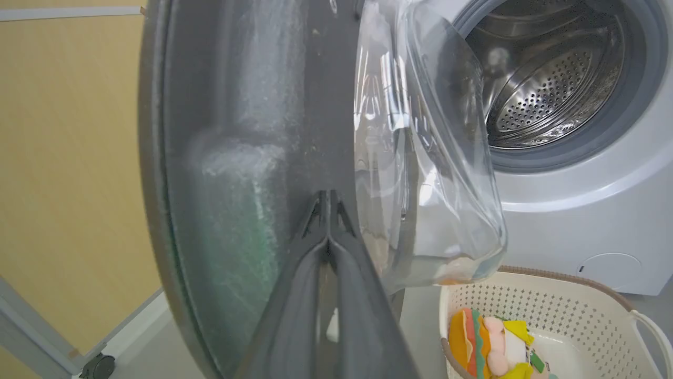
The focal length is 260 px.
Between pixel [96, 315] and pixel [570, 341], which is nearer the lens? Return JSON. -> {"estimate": "pixel [570, 341]"}
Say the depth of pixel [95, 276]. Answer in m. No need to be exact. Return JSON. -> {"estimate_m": 0.55}
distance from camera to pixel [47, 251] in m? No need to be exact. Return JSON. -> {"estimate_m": 0.49}
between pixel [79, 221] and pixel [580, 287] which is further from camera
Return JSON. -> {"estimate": "pixel [79, 221]"}
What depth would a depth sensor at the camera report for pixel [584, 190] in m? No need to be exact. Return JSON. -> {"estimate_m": 0.46}
